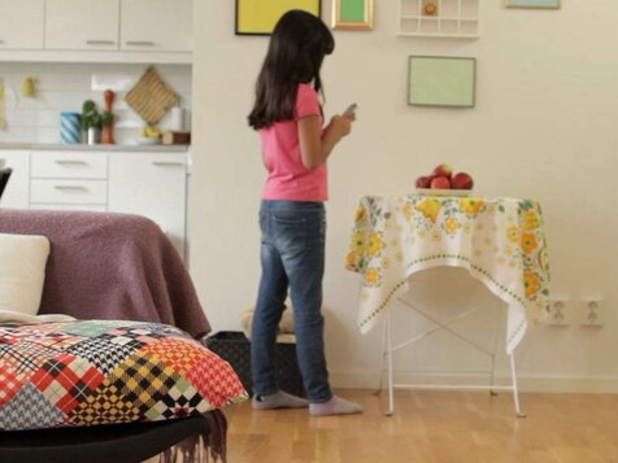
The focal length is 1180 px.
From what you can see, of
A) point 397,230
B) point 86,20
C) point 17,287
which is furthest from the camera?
point 86,20

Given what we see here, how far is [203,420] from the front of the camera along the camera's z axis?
3.57 feet

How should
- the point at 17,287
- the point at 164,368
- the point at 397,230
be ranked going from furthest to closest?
the point at 397,230
the point at 17,287
the point at 164,368

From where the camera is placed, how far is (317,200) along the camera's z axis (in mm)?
3973

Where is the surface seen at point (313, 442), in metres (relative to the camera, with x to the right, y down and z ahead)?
(0.01, 0.64, 3.56)

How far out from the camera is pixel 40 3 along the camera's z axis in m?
6.42

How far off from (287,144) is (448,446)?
1.12 meters

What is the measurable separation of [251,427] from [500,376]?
1.27 metres

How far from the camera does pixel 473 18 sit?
4590 millimetres

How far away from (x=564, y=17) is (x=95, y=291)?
2.70 m

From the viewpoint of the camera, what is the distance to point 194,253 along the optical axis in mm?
4623

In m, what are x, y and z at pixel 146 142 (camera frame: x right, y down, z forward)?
(-0.90, -0.49, 6.45)

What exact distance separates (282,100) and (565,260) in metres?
1.42

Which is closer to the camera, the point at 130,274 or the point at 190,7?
the point at 130,274

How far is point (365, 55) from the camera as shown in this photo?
15.1 feet

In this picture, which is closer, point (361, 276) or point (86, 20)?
point (361, 276)

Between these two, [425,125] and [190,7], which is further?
[190,7]

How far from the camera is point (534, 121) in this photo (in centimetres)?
464

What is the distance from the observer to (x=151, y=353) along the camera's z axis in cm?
103

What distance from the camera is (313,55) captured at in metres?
3.92

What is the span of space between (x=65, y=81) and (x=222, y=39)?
2423 millimetres

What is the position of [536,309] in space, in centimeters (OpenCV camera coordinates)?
(78, 27, 410)

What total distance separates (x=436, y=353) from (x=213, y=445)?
6.43 ft
